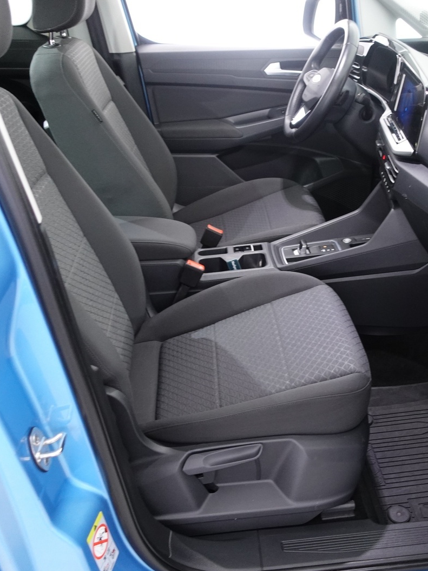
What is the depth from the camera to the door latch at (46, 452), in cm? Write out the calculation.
Edge pixels: (40, 429), (40, 470)
Actual size across the view ≈ 5.0 cm
Size in pixels = 470 - 429 = 41 px
Focal length ≈ 580 px
Distance from the camera = focal length * actual size / size in pixels = 580 * 5.0 / 41 = 70.7 cm
